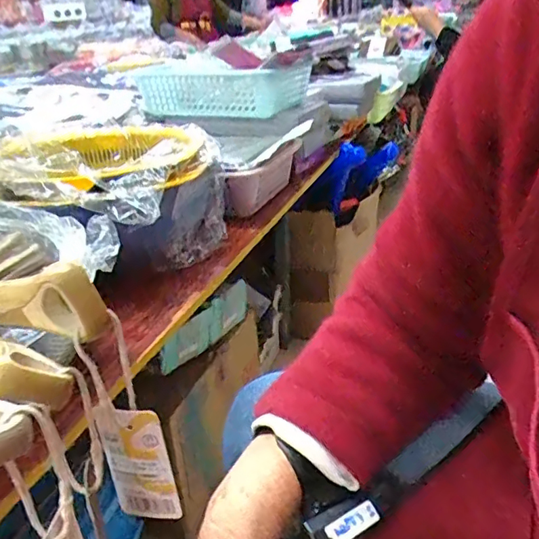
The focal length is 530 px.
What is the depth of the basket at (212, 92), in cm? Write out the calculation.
Edge pixels: (135, 84), (308, 87)
True size ≈ 30.4 cm
Size in the image = sqrt((308 - 135)^2 + (87 - 84)^2) = 173 px
Distance from the camera = focal length * true size / size in the image = 530 * 30.4 / 173 = 93.1 cm
